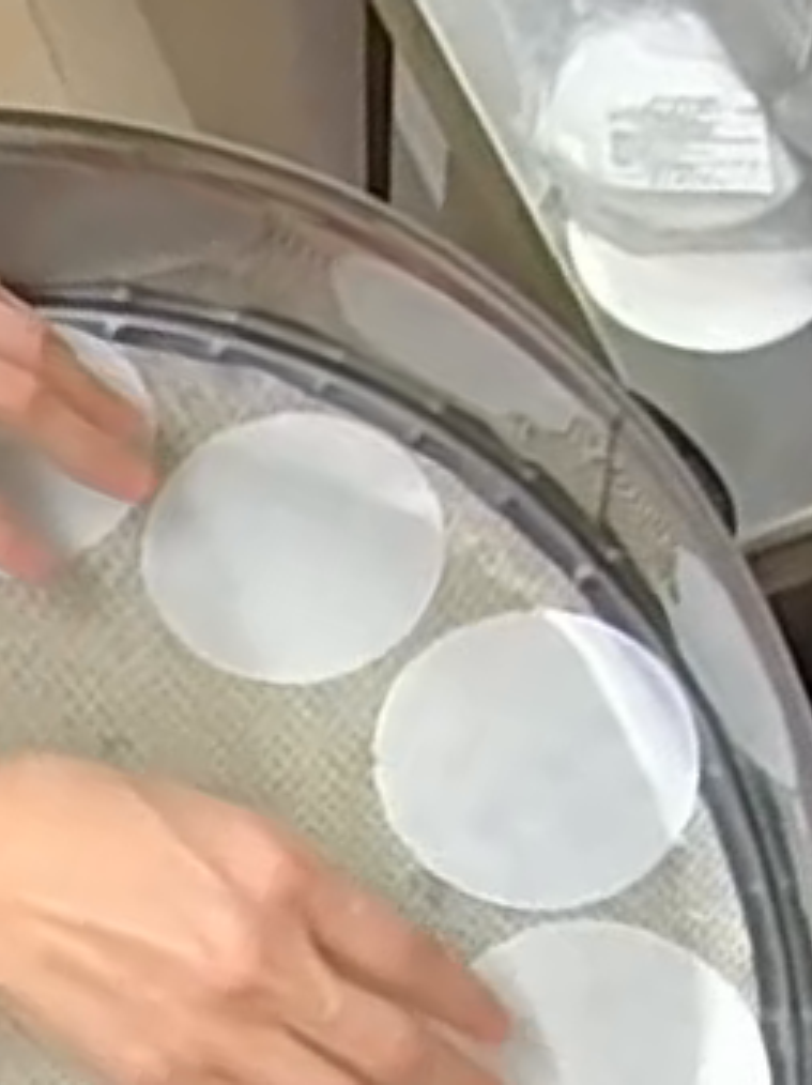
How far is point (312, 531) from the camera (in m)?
0.663
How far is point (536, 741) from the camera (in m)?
0.624
